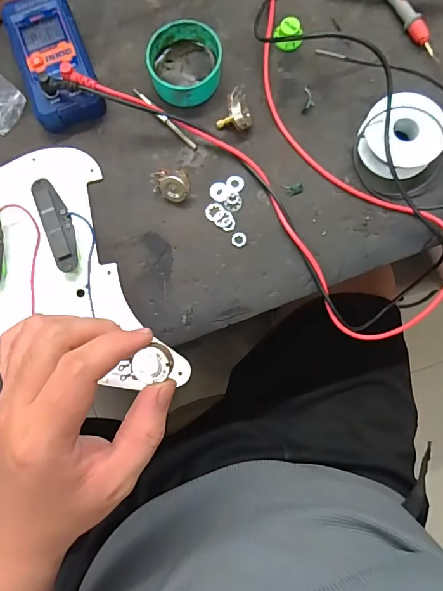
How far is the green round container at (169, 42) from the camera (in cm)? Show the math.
Edge pixels: (183, 19), (183, 108)
Actual span ≈ 7.5 cm
Apparent span = 108 - 19 = 89 px
Focal length ≈ 410 px
Depth = focal length · actual span / apparent span = 410 · 7.5 / 89 = 34.6 cm
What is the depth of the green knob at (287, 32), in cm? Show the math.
Edge pixels: (287, 16), (287, 52)
Actual span ≈ 3.1 cm
Apparent span = 52 - 16 = 36 px
Depth = focal length · actual span / apparent span = 410 · 3.1 / 36 = 35.3 cm
